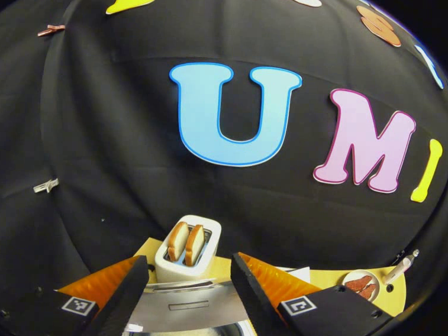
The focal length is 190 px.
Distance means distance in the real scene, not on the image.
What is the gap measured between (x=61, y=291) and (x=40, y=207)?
70.5cm

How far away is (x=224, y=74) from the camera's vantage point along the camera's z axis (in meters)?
0.43

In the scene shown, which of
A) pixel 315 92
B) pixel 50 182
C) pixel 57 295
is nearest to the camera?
pixel 57 295

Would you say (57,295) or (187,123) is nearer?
(57,295)

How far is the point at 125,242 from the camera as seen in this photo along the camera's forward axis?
66.9cm

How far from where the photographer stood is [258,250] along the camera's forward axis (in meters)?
0.60

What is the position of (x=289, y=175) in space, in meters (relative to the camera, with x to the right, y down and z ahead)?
(0.182, 0.023, 0.505)

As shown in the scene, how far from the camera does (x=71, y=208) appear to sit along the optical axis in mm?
560

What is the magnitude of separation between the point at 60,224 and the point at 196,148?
675mm

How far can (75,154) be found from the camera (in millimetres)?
512

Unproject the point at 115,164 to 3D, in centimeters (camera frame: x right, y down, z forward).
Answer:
(-34.6, -1.6, 53.4)

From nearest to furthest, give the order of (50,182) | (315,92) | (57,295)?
(57,295) → (315,92) → (50,182)

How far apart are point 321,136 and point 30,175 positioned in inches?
37.12

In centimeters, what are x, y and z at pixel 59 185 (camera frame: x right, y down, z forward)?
(-62.3, 7.0, 52.0)

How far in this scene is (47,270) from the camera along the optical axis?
0.43m

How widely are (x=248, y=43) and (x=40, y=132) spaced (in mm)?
746

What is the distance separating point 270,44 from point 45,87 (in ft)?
2.44

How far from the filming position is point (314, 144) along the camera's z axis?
0.47m

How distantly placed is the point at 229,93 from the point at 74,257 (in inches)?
39.38

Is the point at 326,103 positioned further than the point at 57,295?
Yes

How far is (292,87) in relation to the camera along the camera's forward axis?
0.42 metres

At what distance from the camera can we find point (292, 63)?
0.39 m
